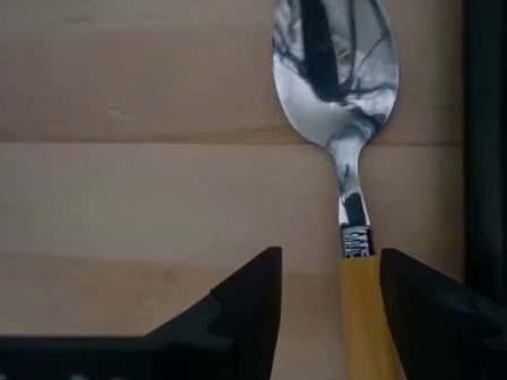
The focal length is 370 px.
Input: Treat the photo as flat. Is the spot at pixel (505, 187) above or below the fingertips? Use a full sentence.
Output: In the photo, the spot at pixel (505, 187) is above the fingertips.
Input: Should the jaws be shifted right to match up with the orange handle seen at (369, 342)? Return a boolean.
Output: true
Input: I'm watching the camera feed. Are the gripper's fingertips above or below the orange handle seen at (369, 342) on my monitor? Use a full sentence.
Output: The gripper's fingertips appear above the orange handle seen at (369, 342) in the picture.
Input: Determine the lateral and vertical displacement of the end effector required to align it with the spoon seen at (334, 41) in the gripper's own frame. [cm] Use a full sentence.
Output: To center the spoon seen at (334, 41) on the tool axis, the gripper moves 0.1 cm right and 6.5 cm up.
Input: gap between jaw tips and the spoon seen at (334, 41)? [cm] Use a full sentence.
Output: The spoon seen at (334, 41) sits 8.0 cm from the gripper's fingertips.
